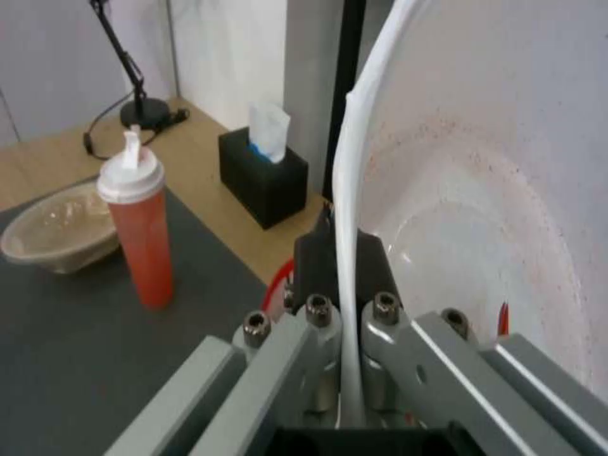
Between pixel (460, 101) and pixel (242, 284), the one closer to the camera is pixel (460, 101).
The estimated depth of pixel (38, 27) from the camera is 1073 millimetres.
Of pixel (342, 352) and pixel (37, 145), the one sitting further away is pixel (37, 145).
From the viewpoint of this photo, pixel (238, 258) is 631 millimetres away.
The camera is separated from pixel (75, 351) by 470 millimetres.
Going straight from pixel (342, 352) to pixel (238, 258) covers 552 millimetres.
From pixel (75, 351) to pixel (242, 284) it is 272 millimetres.
